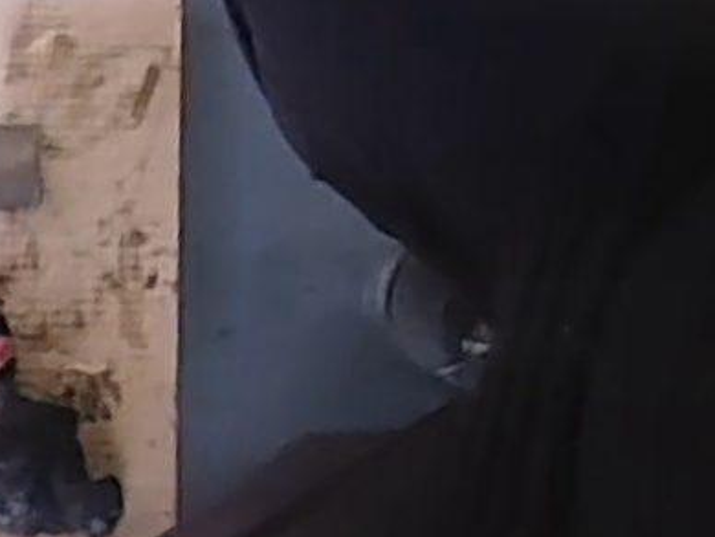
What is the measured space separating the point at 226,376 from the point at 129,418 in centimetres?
8.1

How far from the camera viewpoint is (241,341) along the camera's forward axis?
0.95 metres

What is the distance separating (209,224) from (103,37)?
178 mm

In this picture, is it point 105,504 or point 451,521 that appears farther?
point 105,504

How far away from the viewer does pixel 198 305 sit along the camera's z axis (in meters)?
0.95

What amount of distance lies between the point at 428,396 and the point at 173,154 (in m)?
0.28

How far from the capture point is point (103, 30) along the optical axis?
1.00 meters

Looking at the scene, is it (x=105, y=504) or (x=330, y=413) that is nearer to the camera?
(x=105, y=504)

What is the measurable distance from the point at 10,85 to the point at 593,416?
613mm

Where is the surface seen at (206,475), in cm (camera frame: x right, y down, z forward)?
(-11.2, 15.3, 91.2)

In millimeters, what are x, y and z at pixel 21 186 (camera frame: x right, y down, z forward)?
(-257, -63, 941)

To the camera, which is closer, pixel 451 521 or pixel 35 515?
pixel 451 521

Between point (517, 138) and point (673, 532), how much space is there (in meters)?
0.22

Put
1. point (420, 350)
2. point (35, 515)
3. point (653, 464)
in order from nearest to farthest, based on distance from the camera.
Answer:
point (653, 464)
point (35, 515)
point (420, 350)

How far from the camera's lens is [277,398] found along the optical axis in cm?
94.2

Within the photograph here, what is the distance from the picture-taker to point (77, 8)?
3.301ft

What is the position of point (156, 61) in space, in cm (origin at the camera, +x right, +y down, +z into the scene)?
(-16.3, -16.8, 100.6)

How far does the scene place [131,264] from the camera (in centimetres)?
94.1

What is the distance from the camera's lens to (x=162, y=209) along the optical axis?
0.96 metres

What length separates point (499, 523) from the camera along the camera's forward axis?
53.2 cm

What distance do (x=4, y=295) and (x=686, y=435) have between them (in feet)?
1.86

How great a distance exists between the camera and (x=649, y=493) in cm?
52.4

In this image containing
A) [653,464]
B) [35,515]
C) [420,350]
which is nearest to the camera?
[653,464]
